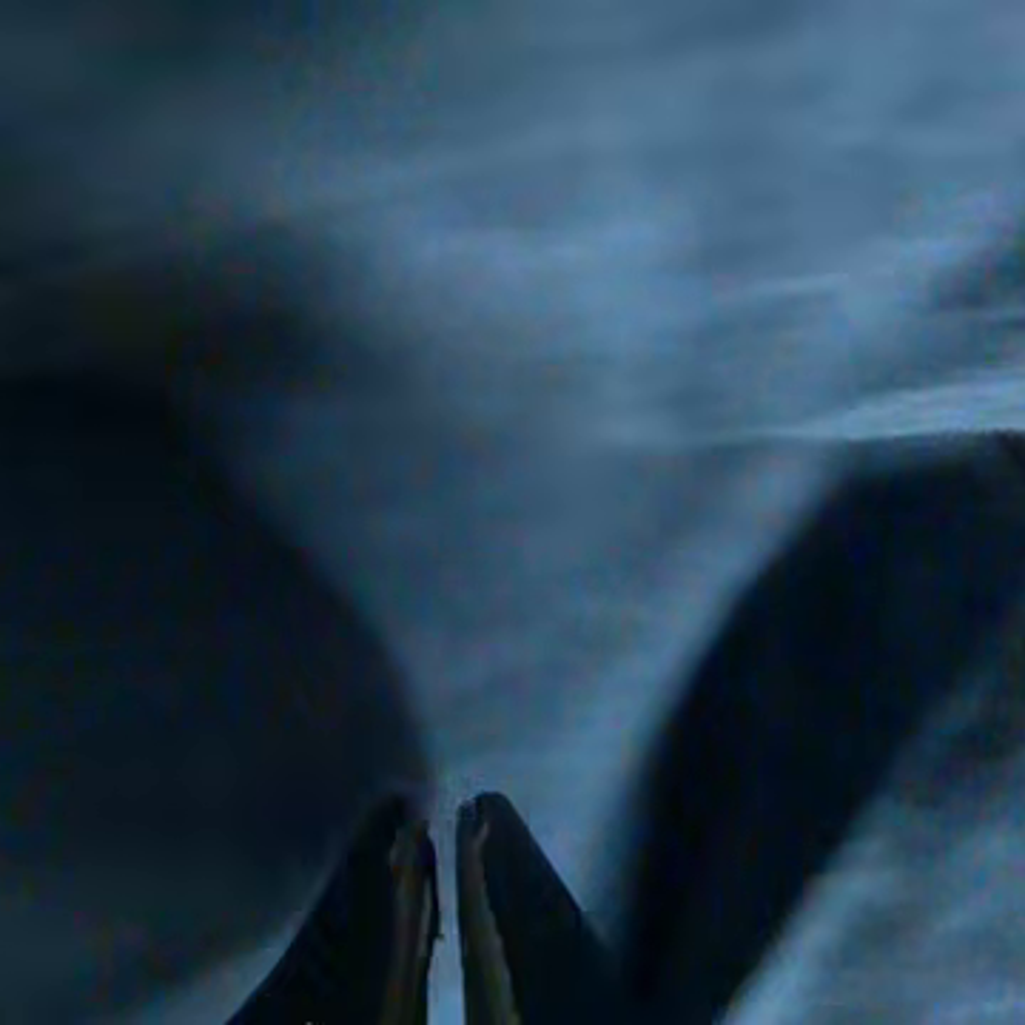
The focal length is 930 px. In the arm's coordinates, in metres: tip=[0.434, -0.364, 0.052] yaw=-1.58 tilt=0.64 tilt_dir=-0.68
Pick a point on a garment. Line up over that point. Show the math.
Garment: pixel (542, 271)
Where the gripper would land: (344, 773)
Offset right in the image ≈ 0.033 m
Offset up in the image ≈ 0.072 m
Image right, in the arm's axes = (cos(yaw), sin(yaw)) = (cos(-1.58), sin(-1.58)) = (-0.009, -1.000)
Image up, in the arm's axes = (-sin(yaw), cos(yaw)) = (1.000, -0.009)
Move = offset right × image right + offset up × image up = 0.033 × (-0.009, -1.000) + 0.072 × (1.000, -0.009) = (0.072, -0.034) m
New position = tip + move = (0.434, -0.364) + (0.072, -0.034) = (0.506, -0.398) m
Distance to move = √(0.072² + (-0.034)²) = 0.080 m
Already lined up (within 0.02 m)? 0.080 ≥ 0.02, so no
